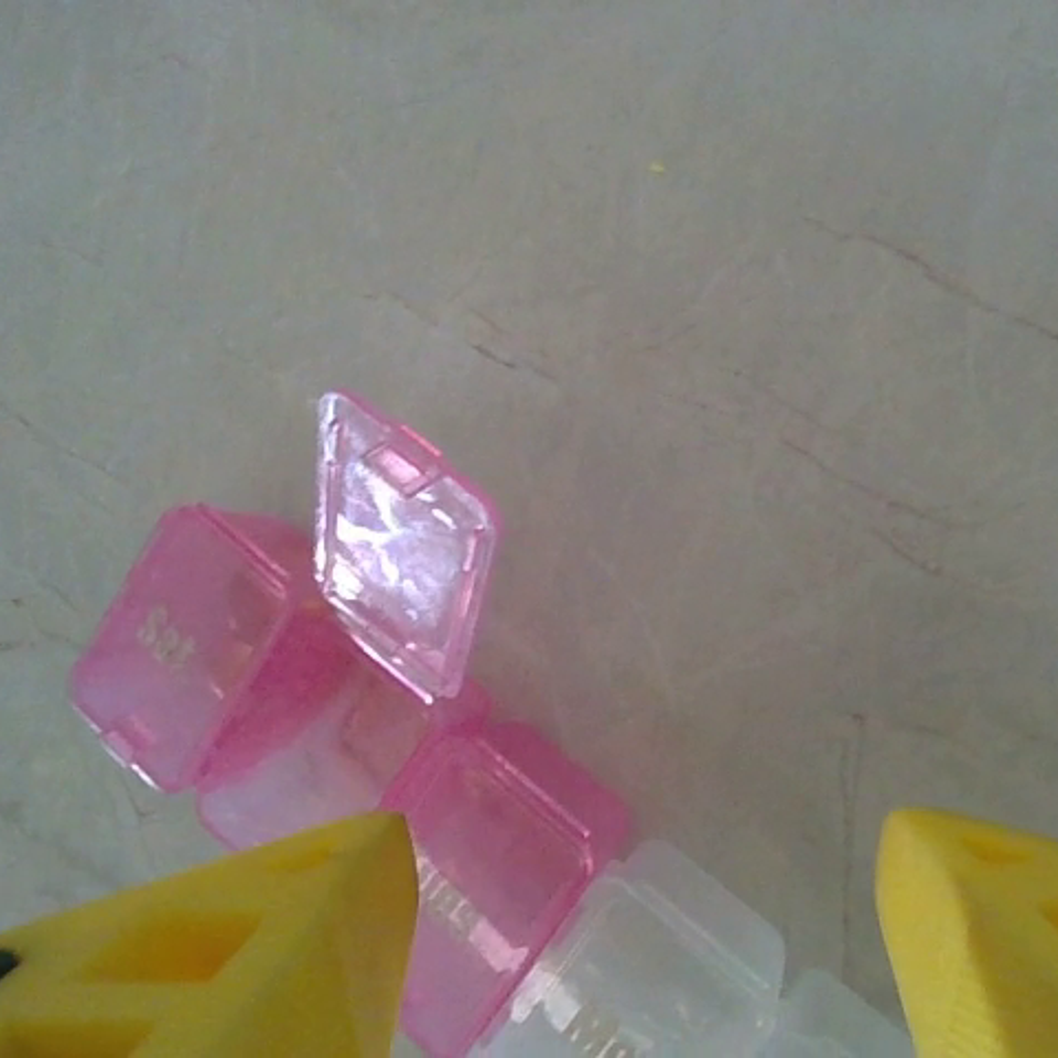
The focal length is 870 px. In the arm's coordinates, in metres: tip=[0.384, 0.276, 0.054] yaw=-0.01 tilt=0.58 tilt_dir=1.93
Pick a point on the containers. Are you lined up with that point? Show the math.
Containers: at (490, 849)
Spot straight below the gripper: (708, 782)
Error right in the picture ~ -0.026 m
Error up in the picture ~ -0.006 m
Picture right, in the arm's axes = (cos(yaw), sin(yaw)) = (cos(-0.01), sin(-0.01)) = (1.000, -0.010)
Picture up, in the arm's axes = (-sin(yaw), cos(yaw)) = (0.010, 1.000)
Move = error right * picture right + error up * picture up = -0.026 * (1.000, -0.010) + (-0.006) * (0.010, 1.000) = (-0.026, -0.006) m
Goal = tip + move = (0.384, 0.276) + (-0.026, -0.006) = (0.358, 0.270) m
Distance to move = sqrt((-0.026)**2 + (-0.006)**2) = 0.027 m
Lined up (within 0.02 m)? 0.027 >= 0.02, so no
